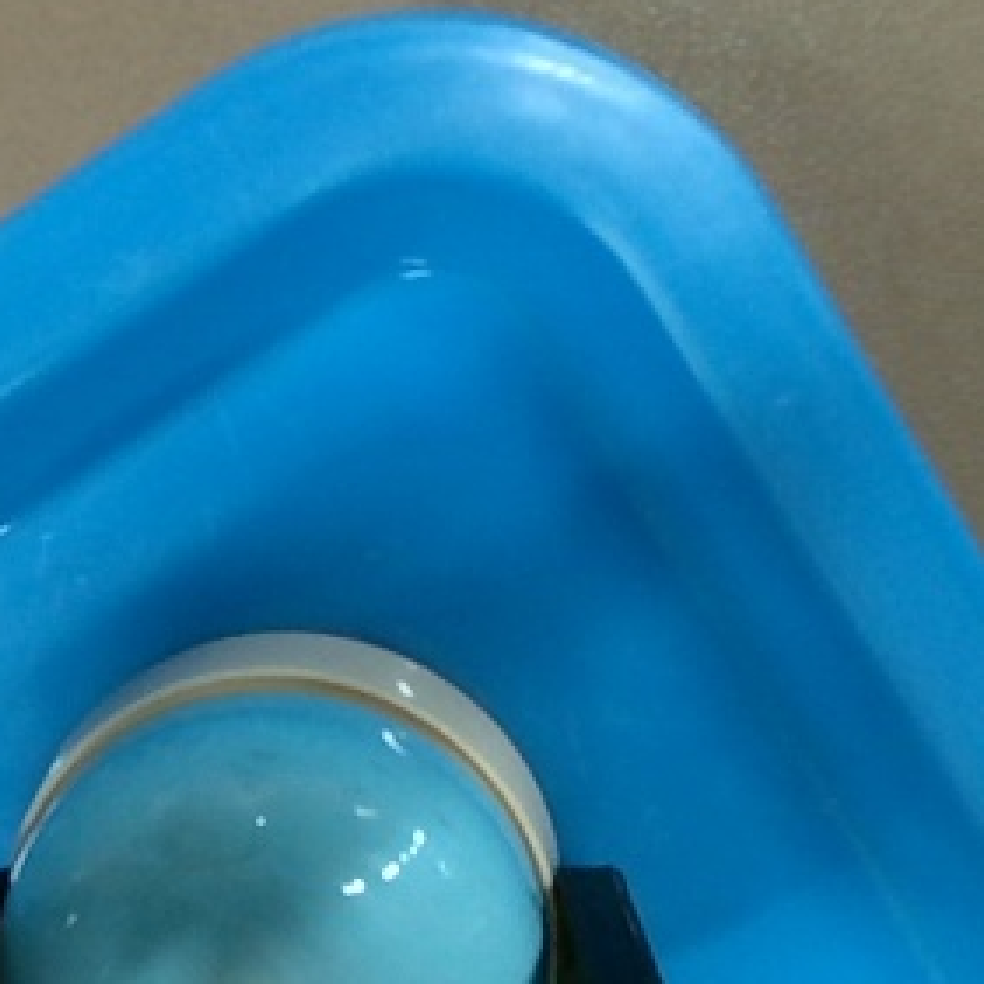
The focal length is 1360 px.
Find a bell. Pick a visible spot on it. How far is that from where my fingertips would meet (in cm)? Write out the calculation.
Where the fingertips would meet: pixel (279, 926), depth ≈ 16.4 cm
Bell: pixel (274, 954), depth ≈ 12.5 cm
Forward = object depth − fingertip depth = 12.5 − 16.4 = -3.9 cm
Right of the fingertips ≈ 0.2 cm
Down from the fingertips ≈ -1.2 cm
Total distance = √(forward² + right² + down²) = √((-3.9)² + 0.2² + (-1.2)²) = 4.1 cm
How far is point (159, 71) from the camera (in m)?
0.15
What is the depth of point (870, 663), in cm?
12.8
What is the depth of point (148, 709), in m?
0.15
